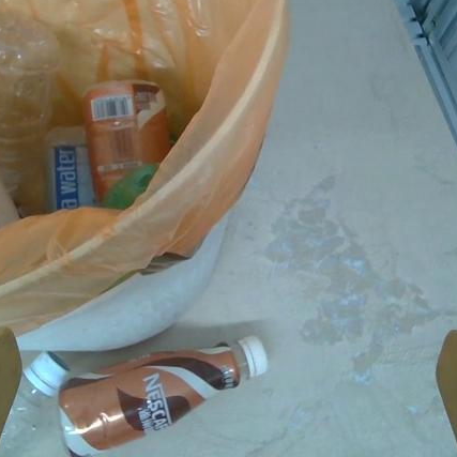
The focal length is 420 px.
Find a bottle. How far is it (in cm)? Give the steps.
Pixel: (115, 406)
Opposite edges: (61, 423), (267, 358)
Apparent span = sqrt((267 - 61)^2 + (423 - 358)^2) = 216 px
Physical span: about 16.3 cm
Depth = focal length * physical span / apparent span = 420 * 16.3 / 216 = 31.7 cm
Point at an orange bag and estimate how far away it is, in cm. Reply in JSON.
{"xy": [186, 17], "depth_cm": 26.5}
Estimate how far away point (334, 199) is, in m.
0.444
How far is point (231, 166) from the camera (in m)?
0.128
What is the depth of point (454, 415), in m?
0.089
